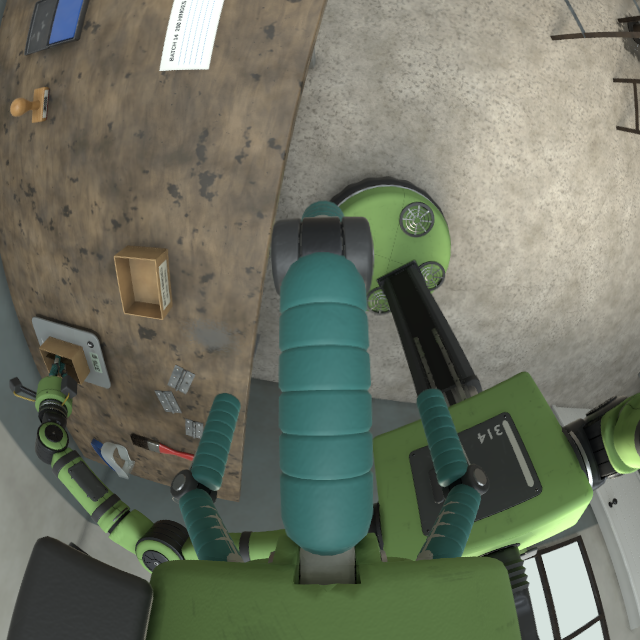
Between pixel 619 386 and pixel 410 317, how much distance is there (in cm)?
295.6

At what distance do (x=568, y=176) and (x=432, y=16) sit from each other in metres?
1.003

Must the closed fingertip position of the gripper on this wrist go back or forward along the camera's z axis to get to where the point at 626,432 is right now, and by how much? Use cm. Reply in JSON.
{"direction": "forward", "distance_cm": 6.3}

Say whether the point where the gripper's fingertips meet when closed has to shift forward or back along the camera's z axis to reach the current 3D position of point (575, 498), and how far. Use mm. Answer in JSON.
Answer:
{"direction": "forward", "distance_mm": 95}

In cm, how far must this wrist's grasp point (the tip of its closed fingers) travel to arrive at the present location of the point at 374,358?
166.8

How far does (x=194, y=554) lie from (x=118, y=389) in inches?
18.26

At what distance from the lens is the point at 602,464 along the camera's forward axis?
0.253 m

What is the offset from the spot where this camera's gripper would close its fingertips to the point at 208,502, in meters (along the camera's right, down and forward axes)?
(-0.045, 0.054, -0.033)

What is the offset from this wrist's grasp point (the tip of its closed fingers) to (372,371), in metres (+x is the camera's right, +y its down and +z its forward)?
(0.307, 0.290, 1.684)

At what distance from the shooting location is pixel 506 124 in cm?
102.2

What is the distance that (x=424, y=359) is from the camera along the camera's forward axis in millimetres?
776

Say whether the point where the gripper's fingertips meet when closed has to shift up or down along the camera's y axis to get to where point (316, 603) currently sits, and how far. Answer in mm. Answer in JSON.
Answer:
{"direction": "down", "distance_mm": 20}

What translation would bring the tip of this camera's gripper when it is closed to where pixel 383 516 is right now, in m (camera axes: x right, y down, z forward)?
(0.083, 0.250, 0.226)

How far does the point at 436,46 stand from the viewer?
33.93 inches

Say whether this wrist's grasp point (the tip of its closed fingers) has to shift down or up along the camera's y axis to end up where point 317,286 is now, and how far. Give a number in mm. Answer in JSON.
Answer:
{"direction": "up", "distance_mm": 19}

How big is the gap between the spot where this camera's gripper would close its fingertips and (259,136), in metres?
0.359

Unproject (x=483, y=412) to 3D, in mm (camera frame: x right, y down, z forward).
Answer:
(233, 132, 391)

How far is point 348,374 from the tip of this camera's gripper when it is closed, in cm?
9.2

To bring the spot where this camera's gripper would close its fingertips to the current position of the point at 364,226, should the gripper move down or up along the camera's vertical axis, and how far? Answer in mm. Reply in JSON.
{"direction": "up", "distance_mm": 30}

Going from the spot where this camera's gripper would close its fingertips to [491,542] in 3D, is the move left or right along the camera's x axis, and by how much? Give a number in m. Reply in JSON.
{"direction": "right", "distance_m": 0.193}
